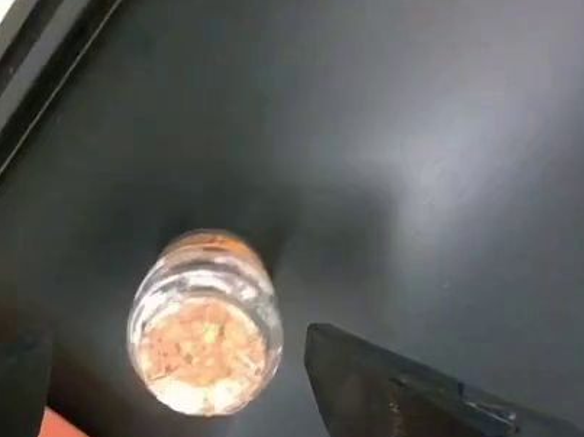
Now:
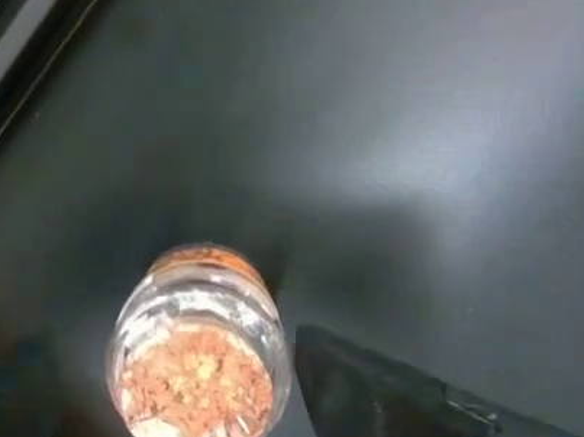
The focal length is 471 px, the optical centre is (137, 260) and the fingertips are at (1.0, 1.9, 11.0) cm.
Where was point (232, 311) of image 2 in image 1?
[233, 288]
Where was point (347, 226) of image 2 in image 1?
[333, 213]
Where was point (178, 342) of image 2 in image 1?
[187, 312]
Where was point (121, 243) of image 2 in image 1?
[135, 230]
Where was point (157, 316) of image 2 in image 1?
[169, 291]
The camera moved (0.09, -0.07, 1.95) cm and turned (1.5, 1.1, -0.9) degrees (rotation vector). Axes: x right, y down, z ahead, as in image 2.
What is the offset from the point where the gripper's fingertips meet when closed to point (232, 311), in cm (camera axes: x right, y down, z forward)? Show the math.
Same point in image 1: (233, 288)
Lens distortion: small
With the camera's turn undone = (233, 288) rotated by (-1.5, -1.1, 0.9) degrees = (223, 302)
Disparity in x = 223 − 232 = -9 px, too small to triangulate
Depth by eye ≈ 9.2 cm
Right of the camera = (x − centre x) × depth / focal length = (232 − 137) × 9.2 / 471 = 1.9 cm
Down from the camera = (y − centre y) × depth / focal length = (311 − 260) × 9.2 / 471 = 1.0 cm
From the fingertips = (right, down, depth) − fingertips = (1.9, 1.0, 9.2) − (1.0, 1.9, 11.0) = (0.9, -0.9, -1.8) cm
Between the fingers? maybe
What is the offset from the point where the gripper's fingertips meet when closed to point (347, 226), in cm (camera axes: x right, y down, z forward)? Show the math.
Same point in image 1: (333, 213)
Lens distortion: small
With the camera's turn undone = (333, 213) rotated by (-1.5, -1.1, 0.9) degrees = (323, 229)
Disparity in x = 323 − 347 = -24 px
Pixels from centre = 323 − 137 = 186 px
Depth = (focal length × move right − pixels from centre × move ahead) / disparity = (471 × 0.09 − 186 × 1.95) / (-24) = (42.39 − 362.7) / (-24) = -320.31 / (-24) = 13.3 cm
Right of the camera = (x − centre x) × depth / focal length = (347 − 137) × 13.3 / 471 = 5.9 cm
Down from the camera = (y − centre y) × depth / focal length = (226 − 260) × 13.3 / 471 = -1.0 cm
From the fingertips = (right, down, depth) − fingertips = (5.9, -1.0, 13.3) − (1.0, 1.9, 11.0) = (4.9, -2.9, 2.3) cm
Between the fingers? no
